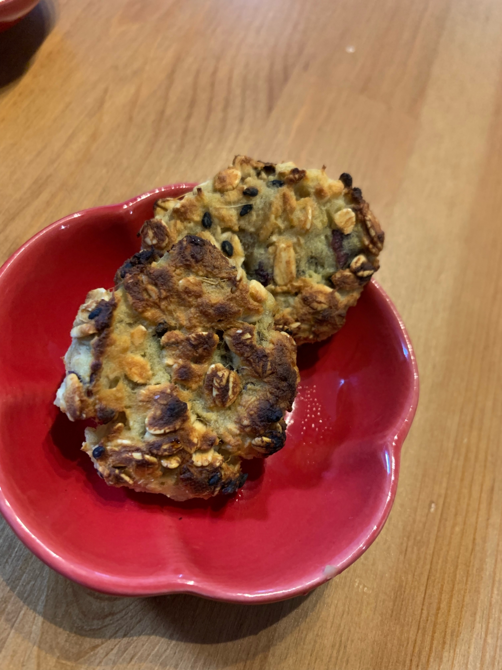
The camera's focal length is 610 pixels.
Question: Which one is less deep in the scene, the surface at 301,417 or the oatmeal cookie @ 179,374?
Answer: oatmeal cookie @ 179,374

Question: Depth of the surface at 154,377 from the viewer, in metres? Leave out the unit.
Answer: 0.155

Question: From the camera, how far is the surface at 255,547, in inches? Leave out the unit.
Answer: 6.5

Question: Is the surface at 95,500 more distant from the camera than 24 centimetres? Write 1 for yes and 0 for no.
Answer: 0

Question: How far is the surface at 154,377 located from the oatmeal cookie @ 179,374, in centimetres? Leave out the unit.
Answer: 0.7

